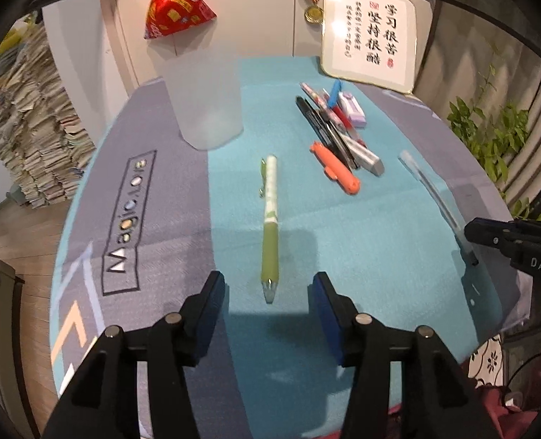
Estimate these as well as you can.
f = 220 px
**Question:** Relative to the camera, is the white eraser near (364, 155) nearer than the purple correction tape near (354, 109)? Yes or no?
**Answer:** yes

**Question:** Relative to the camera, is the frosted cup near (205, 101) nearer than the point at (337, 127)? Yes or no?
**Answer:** yes

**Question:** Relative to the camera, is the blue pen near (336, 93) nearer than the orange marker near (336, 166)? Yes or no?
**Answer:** no

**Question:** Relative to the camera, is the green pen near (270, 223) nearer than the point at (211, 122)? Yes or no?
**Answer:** yes

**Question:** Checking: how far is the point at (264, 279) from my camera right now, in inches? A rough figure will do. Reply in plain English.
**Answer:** The point at (264, 279) sits 5 in from the camera.

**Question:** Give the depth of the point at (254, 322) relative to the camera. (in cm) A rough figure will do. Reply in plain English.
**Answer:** From the viewpoint of this photo, the point at (254, 322) is 13 cm away.

